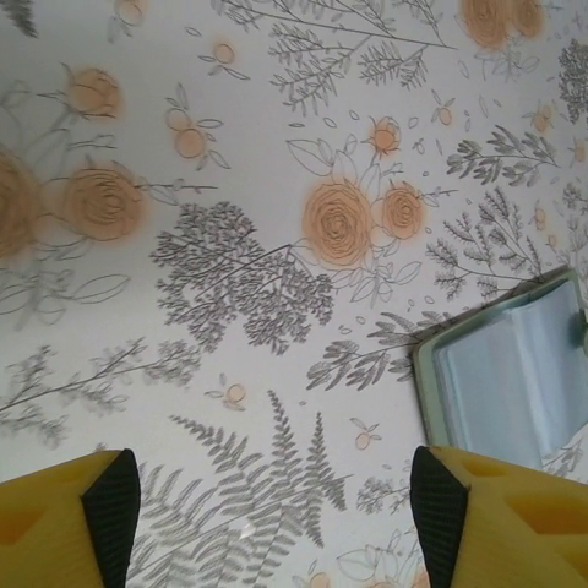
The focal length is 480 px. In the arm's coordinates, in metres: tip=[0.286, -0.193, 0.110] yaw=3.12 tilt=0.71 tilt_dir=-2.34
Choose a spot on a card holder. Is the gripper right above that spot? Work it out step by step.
Card holder: pixel (513, 374)
Spot straight below the gripper: (142, 399)
Offset right in the image ≈ 0.202 m
Offset up in the image ≈ -0.004 m
Image right, in the arm's axes = (cos(yaw), sin(yaw)) = (cos(3.12), sin(3.12)) = (-1.000, 0.022)
Image up, in the arm's axes = (-sin(yaw), cos(yaw)) = (-0.022, -1.000)
Move = offset right × image right + offset up × image up = 0.202 × (-1.000, 0.022) + (-0.004) × (-0.022, -1.000) = (-0.202, 0.008) m
New position = tip + move = (0.286, -0.193) + (-0.202, 0.008) = (0.084, -0.185) m
Distance to move = √((-0.202)² + 0.008²) = 0.202 m
Lined up (within 0.02 m)? 0.202 ≥ 0.02, so no
